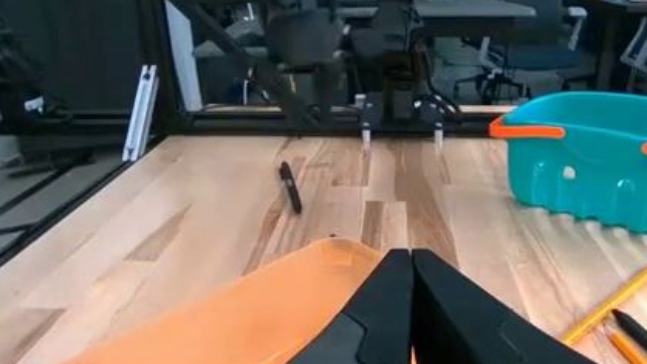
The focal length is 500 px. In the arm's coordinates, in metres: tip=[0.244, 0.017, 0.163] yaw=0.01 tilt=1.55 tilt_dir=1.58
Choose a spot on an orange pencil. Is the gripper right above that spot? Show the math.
Orange pencil: pixel (644, 276)
Going straight down, the gripper lands: below the image
Error right in the image ≈ 0.217 m
Error up in the image ≈ 0.258 m
Image right, in the arm's axes = (cos(yaw), sin(yaw)) = (cos(0.01), sin(0.01)) = (1.000, 0.010)
Image up, in the arm's axes = (-sin(yaw), cos(yaw)) = (-0.010, 1.000)
Move = error right * image right + error up * image up = 0.217 * (1.000, 0.010) + 0.258 * (-0.010, 1.000) = (0.214, 0.260) m
New position = tip + move = (0.244, 0.017) + (0.214, 0.260) = (0.458, 0.277) m
Length of the move = sqrt(0.214^2 + 0.260^2) = 0.337 m
Lined up (within 0.02 m)? 0.337 >= 0.02, so no
